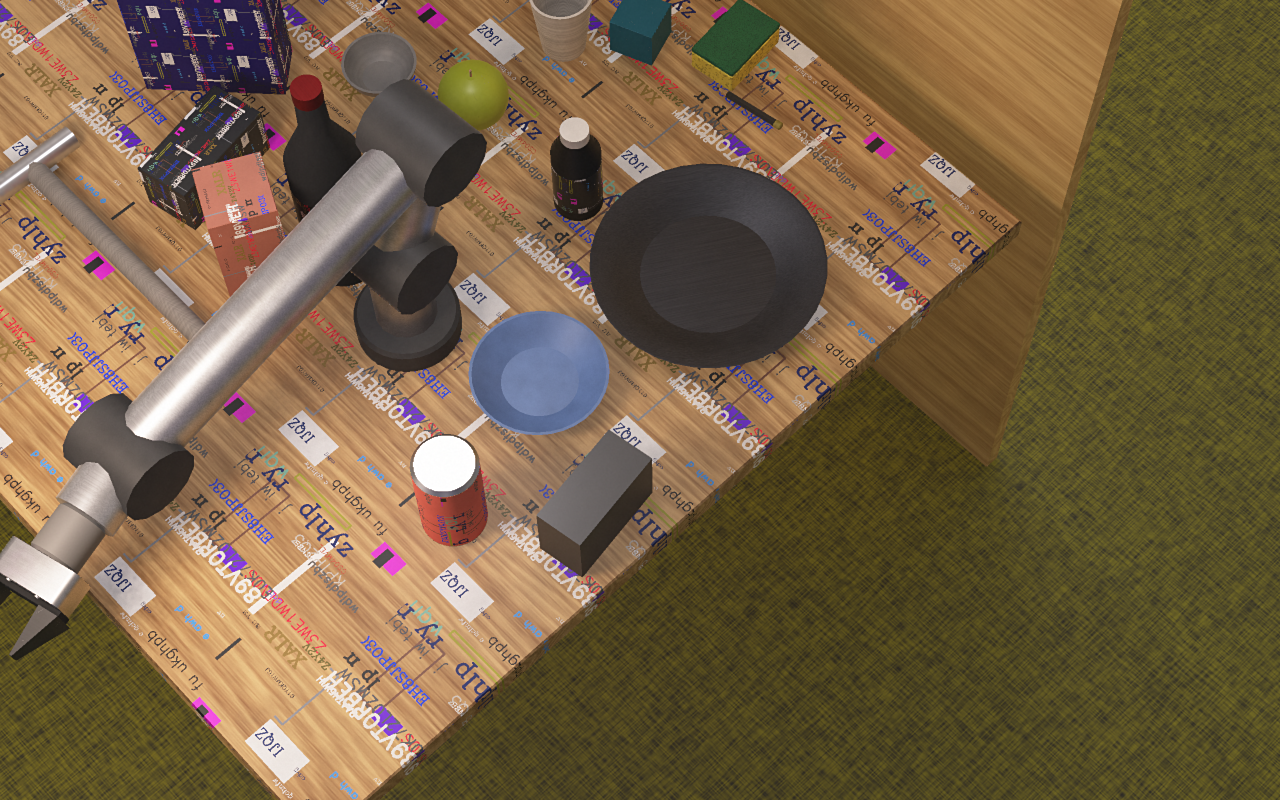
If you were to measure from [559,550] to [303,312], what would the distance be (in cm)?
33.6

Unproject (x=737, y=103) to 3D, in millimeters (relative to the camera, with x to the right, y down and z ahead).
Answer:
(106, -321, 2470)

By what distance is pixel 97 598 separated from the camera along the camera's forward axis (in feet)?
7.263

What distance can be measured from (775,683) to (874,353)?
671mm

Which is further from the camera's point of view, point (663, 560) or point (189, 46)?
point (663, 560)

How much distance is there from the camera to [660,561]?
2.948 metres

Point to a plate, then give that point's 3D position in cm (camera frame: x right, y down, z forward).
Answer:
(708,265), at (7.1, -14.0, 237.7)

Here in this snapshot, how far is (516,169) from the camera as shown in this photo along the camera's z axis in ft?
8.003

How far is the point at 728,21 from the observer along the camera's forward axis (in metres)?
2.486

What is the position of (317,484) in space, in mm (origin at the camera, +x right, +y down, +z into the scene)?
(-321, 84, 2269)

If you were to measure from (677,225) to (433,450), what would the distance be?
0.414 metres

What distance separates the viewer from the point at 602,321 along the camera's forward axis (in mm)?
2352

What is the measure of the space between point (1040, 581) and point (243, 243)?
1214 millimetres

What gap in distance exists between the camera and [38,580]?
2.084m

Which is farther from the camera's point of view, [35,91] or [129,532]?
[35,91]

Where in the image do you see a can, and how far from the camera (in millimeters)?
[449, 489], 2130 millimeters

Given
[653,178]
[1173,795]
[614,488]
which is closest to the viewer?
[614,488]

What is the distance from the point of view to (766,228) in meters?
2.394

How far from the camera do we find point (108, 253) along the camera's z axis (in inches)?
93.29
